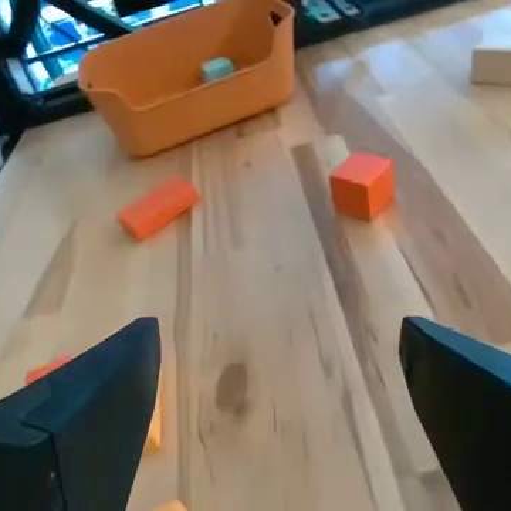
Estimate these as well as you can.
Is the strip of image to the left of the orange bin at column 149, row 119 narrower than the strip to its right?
yes

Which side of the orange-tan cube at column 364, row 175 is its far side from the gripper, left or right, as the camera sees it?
right

